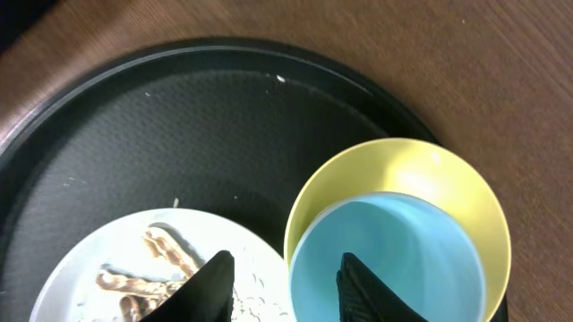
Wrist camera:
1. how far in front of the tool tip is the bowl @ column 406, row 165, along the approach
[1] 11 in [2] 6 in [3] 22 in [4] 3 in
4
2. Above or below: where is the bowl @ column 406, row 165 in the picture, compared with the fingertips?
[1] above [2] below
1
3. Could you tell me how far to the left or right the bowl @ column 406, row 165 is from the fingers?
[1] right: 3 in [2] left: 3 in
1
